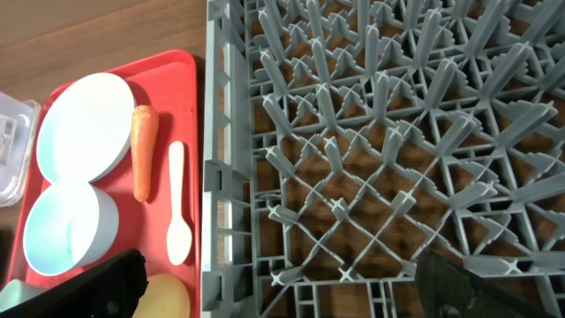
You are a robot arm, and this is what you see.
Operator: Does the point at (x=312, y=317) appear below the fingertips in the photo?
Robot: yes
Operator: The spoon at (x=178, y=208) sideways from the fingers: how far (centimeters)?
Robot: 13 cm left
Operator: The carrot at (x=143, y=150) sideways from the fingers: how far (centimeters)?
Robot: 18 cm left
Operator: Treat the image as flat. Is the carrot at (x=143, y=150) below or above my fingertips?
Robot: above
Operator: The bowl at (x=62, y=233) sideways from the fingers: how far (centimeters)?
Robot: 30 cm left
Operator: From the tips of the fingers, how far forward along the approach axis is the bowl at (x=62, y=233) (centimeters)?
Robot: roughly 24 cm
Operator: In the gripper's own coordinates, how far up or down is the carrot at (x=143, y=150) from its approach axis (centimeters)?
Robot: 8 cm down
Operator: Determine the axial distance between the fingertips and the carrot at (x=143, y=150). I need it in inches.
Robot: roughly 11 in
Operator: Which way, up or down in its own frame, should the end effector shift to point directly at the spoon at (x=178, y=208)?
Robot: down
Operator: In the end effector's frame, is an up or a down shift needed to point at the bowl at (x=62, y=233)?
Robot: down
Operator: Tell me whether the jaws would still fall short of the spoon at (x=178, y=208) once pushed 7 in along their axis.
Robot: yes
